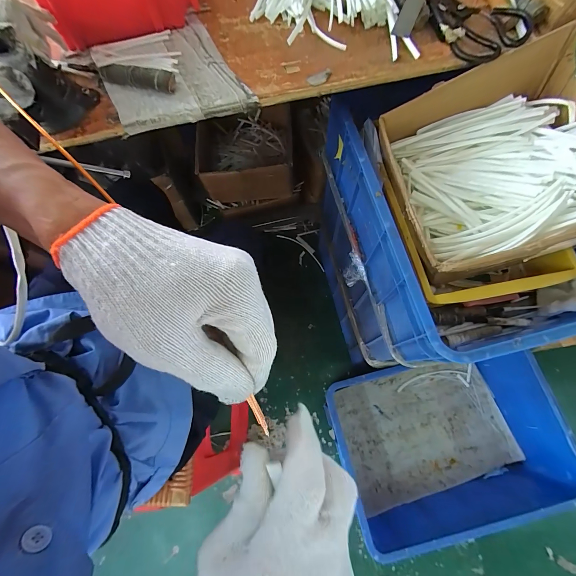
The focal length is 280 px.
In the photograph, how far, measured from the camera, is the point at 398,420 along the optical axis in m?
1.001

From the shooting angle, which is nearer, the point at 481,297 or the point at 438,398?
the point at 481,297

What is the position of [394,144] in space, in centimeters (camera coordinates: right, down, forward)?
(21.8, -29.6, 58.4)

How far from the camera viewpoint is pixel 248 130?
1.061 meters

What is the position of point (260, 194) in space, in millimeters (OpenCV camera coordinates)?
(-100, -340, 1030)

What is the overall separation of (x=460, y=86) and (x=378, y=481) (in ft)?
3.563

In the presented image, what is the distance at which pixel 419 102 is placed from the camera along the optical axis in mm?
517

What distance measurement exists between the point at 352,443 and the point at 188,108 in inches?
40.76

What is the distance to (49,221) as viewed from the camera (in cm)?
14.7

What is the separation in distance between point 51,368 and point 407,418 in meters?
1.033

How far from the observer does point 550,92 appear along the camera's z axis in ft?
1.735

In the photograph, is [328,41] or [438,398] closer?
[328,41]

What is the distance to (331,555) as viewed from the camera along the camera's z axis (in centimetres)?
15.4

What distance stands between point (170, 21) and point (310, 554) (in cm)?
71.6

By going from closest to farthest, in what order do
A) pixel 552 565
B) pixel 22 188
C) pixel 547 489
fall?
pixel 22 188 → pixel 547 489 → pixel 552 565

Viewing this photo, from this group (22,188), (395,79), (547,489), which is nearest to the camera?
(22,188)

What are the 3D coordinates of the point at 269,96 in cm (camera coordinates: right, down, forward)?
(-3.0, -30.4, 45.1)

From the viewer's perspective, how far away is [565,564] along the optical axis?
904 mm

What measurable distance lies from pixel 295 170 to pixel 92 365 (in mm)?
900

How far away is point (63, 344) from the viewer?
392 millimetres

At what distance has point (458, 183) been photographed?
21.61 inches

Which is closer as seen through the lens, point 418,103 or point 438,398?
point 418,103

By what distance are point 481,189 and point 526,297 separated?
0.250 meters
